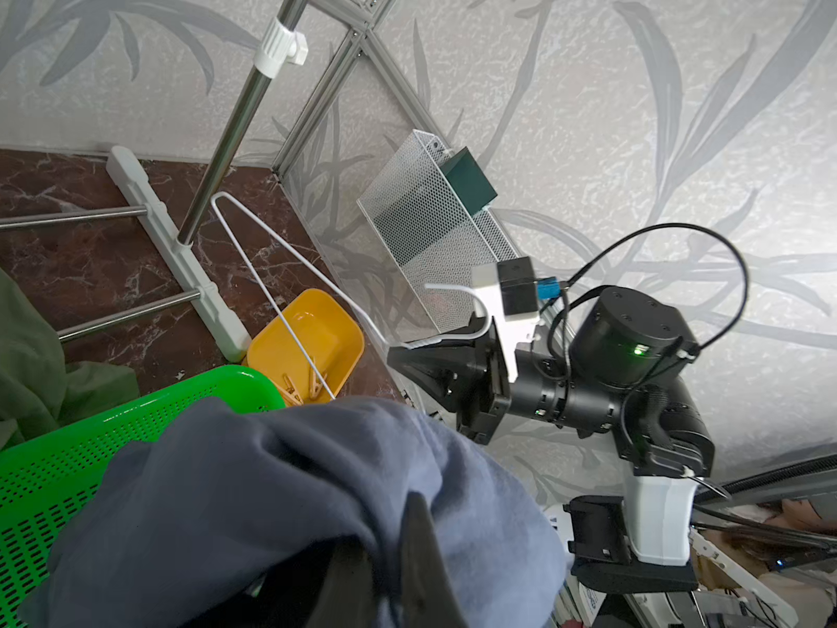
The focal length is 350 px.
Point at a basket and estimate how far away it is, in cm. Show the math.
Pixel: (440, 240)
Endpoints: (392, 257), (466, 210)
Span in pixels = sqrt((466 - 392)**2 + (257 - 210)**2) = 88 px
Physical span ~ 16.3 cm
Distance = focal length * physical span / span in pixels = 350 * 16.3 / 88 = 64.8 cm
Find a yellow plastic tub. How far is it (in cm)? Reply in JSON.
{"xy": [328, 332], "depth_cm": 75.2}
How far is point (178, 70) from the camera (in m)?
0.60
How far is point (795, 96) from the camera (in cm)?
45.2
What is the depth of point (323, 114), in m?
0.85
